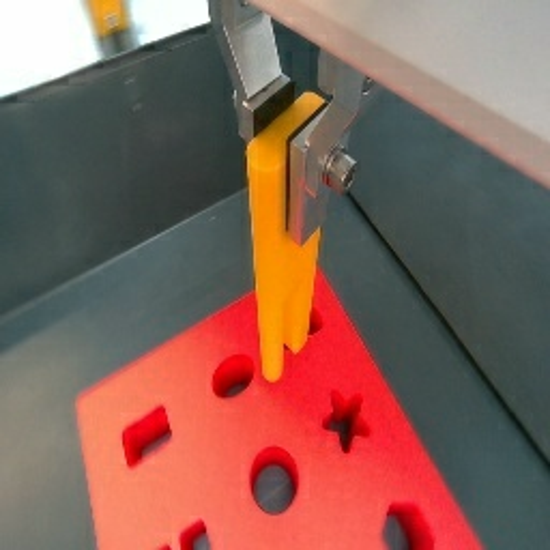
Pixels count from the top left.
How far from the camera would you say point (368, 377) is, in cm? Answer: 28 cm.
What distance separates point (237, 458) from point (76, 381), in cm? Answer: 18 cm.
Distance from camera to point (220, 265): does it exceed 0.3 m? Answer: Yep.
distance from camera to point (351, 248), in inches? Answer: 16 in.
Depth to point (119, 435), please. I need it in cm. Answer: 26 cm.
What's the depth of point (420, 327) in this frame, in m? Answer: 0.35 m.
